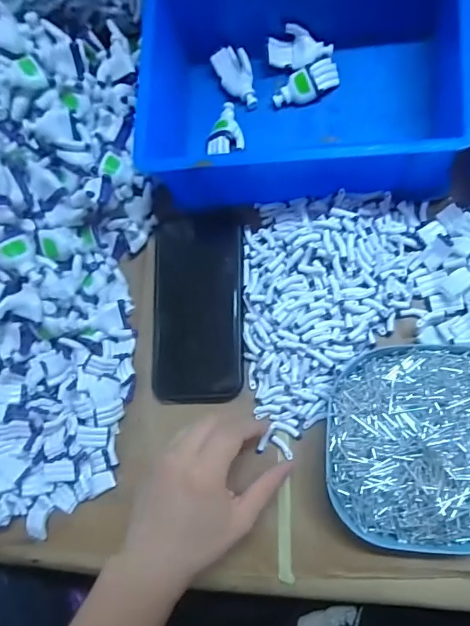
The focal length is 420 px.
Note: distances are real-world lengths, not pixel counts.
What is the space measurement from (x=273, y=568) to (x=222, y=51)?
453 millimetres

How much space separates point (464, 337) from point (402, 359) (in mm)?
55

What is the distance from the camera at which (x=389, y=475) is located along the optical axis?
273mm

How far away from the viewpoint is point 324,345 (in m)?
0.318

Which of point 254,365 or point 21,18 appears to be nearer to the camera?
point 254,365

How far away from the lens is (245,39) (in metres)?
0.420

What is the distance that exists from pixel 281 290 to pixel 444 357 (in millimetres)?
135

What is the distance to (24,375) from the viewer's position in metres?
0.387

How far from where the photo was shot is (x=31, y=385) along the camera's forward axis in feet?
1.237

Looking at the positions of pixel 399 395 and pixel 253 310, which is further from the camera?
pixel 253 310

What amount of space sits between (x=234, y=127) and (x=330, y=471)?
307 millimetres

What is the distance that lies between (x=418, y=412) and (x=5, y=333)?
0.340 m

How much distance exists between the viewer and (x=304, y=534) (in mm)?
308

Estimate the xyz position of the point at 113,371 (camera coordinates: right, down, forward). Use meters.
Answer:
(-0.105, 0.054, 0.384)

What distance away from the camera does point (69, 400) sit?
14.96 inches

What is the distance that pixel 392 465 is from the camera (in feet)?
0.898

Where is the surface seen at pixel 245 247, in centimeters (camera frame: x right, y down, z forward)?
(1.1, -5.5, 38.3)

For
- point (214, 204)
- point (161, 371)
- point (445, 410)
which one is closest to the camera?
point (445, 410)

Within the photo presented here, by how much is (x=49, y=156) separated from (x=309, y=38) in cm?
25.0

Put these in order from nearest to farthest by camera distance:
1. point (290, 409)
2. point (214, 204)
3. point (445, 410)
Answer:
1. point (445, 410)
2. point (290, 409)
3. point (214, 204)

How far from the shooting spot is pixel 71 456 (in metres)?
0.369

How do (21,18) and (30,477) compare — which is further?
(21,18)

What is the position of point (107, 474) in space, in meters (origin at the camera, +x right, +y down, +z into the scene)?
(-0.108, 0.141, 0.363)
